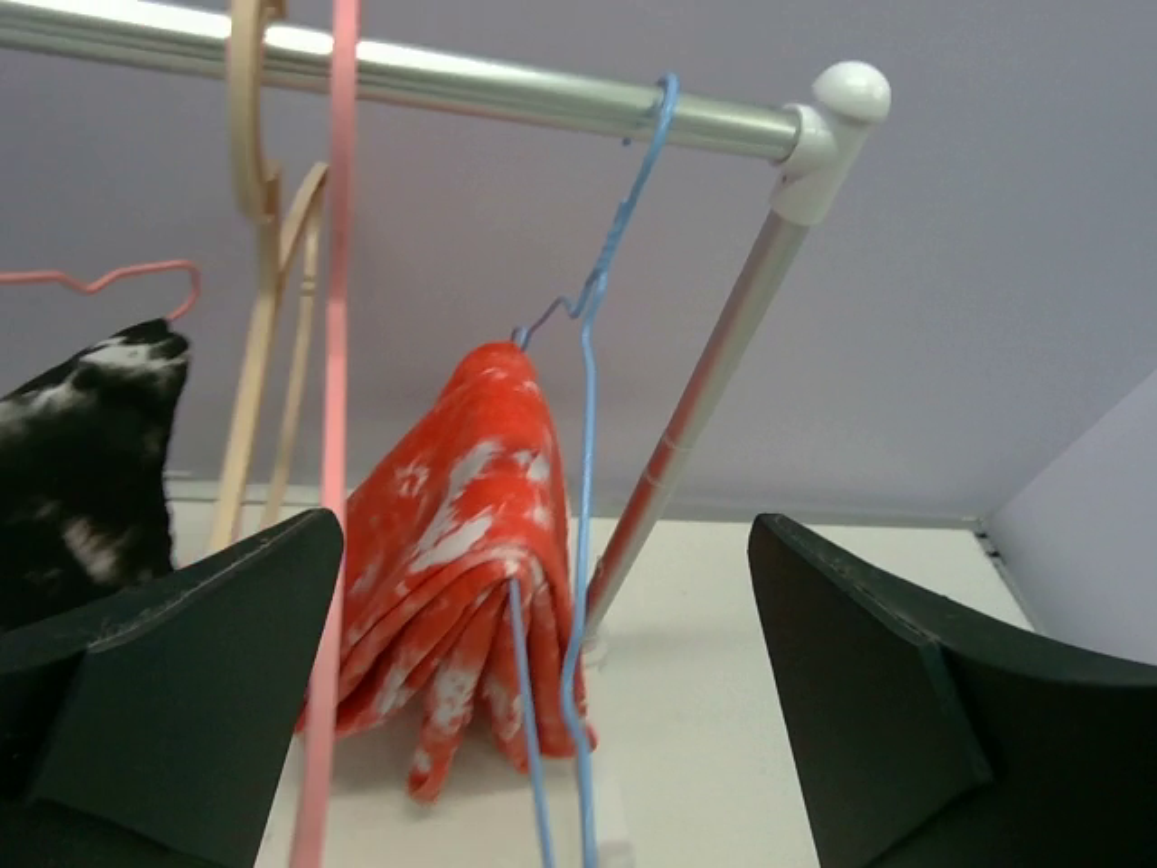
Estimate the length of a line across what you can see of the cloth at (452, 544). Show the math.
Real span ≈ 24.3 cm
Edge pixels: (451, 379), (455, 750)
Span in the image = √((455 − 451)² + (750 − 379)²) = 371 px
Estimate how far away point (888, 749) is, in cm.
8.6
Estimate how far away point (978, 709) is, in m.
0.07
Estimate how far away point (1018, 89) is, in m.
0.51
